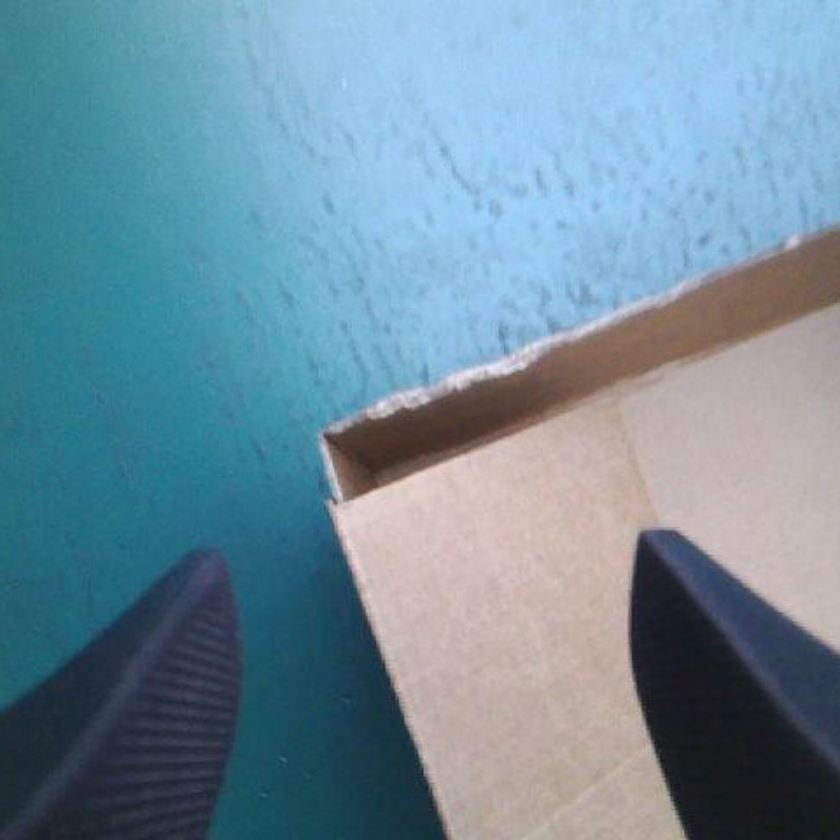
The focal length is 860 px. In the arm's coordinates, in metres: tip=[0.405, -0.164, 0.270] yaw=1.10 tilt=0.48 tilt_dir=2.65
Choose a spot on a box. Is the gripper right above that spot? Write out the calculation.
Box: at (776, 410)
Spot straight below the gripper: (423, 525)
Offset right in the image ~ 0.133 m
Offset up in the image ~ 0.039 m
Image right, in the arm's axes = (cos(yaw), sin(yaw)) = (cos(1.10), sin(1.10)) = (0.454, 0.891)
Image up, in the arm's axes = (-sin(yaw), cos(yaw)) = (-0.891, 0.454)
Move = offset right * image right + offset up * image up = 0.133 * (0.454, 0.891) + 0.039 * (-0.891, 0.454) = (0.026, 0.136) m
Goal = tip + move = (0.405, -0.164) + (0.026, 0.136) = (0.431, -0.028) m
Length of the move = sqrt(0.026**2 + 0.136**2) = 0.138 m
Lined up (within 0.02 m)? 0.138 >= 0.02, so no
